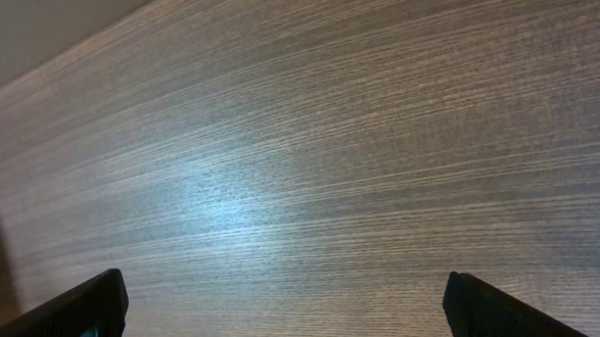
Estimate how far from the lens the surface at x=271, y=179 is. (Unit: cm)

26.3

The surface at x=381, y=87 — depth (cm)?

23.1

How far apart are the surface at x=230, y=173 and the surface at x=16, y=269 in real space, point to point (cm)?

33.7

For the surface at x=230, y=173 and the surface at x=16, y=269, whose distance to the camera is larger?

surface at x=16, y=269

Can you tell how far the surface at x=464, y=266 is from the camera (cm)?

20.8

